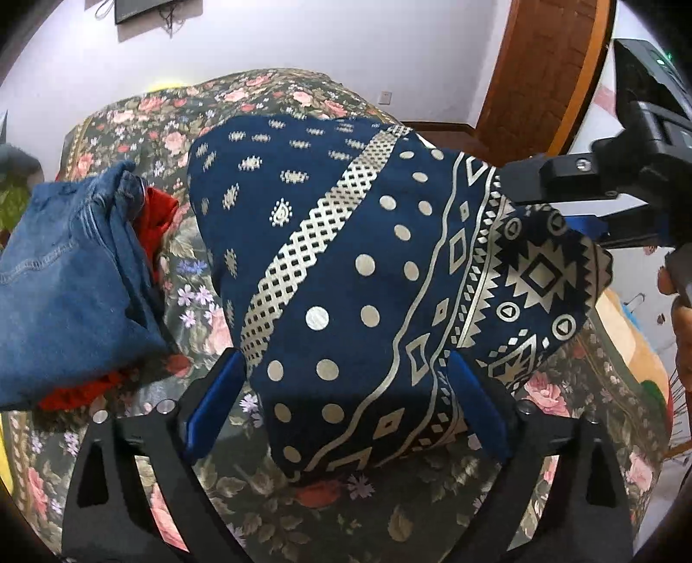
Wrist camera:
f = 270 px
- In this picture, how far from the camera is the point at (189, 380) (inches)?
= 5.5
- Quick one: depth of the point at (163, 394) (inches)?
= 5.1
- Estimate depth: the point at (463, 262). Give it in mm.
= 122
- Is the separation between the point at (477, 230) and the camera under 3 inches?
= No
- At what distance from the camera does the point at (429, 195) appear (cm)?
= 12.4
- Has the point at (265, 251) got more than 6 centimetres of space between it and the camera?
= Yes
